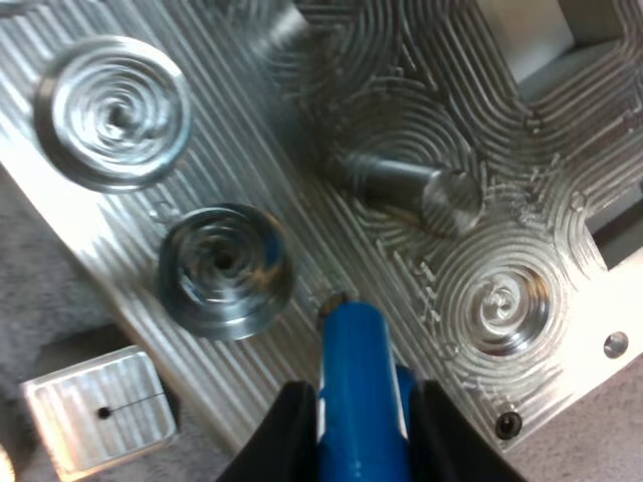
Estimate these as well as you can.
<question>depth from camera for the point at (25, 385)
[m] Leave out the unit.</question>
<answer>0.197</answer>
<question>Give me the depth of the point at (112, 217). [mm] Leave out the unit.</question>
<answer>161</answer>
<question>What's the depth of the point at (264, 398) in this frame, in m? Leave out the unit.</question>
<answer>0.183</answer>
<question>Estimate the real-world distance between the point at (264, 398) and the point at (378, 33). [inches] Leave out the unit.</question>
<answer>4.3</answer>
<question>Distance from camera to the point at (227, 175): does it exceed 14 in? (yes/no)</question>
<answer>No</answer>
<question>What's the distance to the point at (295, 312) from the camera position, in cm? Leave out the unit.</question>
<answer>18.1</answer>
